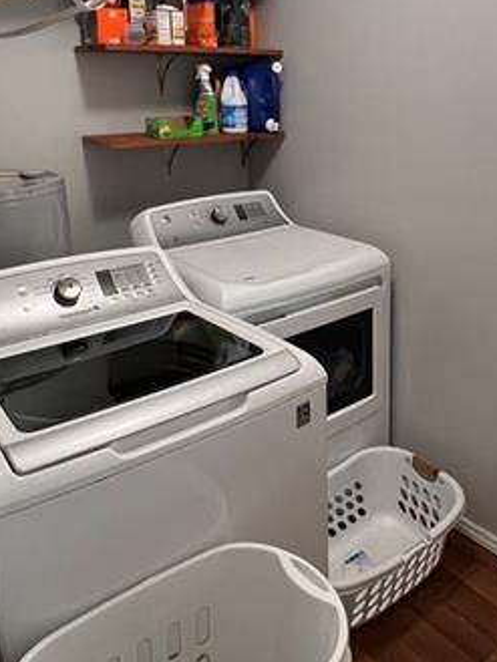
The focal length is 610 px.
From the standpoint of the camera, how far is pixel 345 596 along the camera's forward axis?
1.63 meters

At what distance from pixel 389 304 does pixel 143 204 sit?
1014mm

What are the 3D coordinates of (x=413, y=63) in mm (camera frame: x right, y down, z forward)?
(510, -830, 1743)

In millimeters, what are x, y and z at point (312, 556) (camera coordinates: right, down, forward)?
(159, 498, 1475)

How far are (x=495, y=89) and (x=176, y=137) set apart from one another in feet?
3.51

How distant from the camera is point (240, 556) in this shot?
4.06 feet

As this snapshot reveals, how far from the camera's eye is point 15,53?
194 cm

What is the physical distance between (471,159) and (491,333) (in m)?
0.52

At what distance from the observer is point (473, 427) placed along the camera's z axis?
1939 mm

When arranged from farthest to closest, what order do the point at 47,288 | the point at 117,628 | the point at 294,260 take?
the point at 294,260, the point at 47,288, the point at 117,628

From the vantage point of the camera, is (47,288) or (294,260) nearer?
(47,288)

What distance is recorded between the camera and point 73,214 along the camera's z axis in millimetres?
2229

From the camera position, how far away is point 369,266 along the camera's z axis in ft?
6.28

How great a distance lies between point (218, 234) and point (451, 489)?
1.12m

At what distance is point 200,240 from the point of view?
2.07 meters

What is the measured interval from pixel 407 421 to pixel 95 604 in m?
1.32

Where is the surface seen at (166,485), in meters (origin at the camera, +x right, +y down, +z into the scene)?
(-0.14, 0.27, 1.19)

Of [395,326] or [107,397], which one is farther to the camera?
[395,326]

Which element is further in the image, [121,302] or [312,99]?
[312,99]

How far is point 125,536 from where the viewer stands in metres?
1.17

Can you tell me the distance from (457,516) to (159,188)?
1.56 meters

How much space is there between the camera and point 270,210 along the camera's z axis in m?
2.28

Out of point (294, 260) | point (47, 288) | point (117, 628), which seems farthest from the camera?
point (294, 260)
